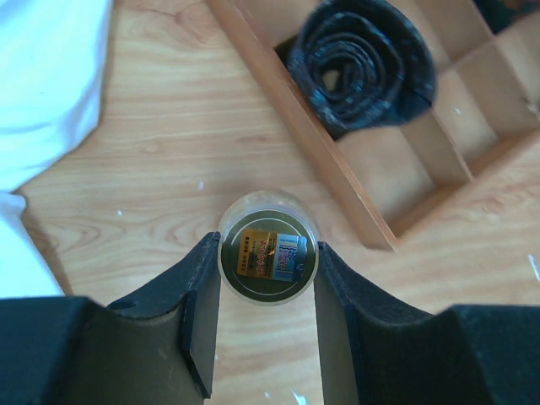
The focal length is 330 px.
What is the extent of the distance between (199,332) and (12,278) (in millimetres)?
224

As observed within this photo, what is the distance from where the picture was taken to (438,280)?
11.54 inches

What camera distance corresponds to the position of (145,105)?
260mm

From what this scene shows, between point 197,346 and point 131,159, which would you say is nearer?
point 197,346

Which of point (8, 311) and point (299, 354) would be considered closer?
point (8, 311)

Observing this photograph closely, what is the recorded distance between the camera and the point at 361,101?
0.769 feet

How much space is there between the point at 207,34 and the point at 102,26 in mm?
79

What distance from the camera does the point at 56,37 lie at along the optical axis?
231mm

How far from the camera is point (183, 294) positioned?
8.3cm

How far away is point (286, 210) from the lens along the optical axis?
0.422 feet

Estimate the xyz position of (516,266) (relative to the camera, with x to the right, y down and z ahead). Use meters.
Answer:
(0.229, 0.058, 0.309)

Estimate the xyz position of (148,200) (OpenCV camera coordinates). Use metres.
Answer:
(-0.099, -0.004, 0.255)

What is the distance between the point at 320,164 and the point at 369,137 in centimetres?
5.9

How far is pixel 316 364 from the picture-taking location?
26.9cm

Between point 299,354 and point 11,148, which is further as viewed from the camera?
point 299,354

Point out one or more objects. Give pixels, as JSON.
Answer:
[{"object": "clear jar", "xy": [268, 253]}]

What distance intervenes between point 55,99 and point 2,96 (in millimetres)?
33

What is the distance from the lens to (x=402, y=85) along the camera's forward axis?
231mm
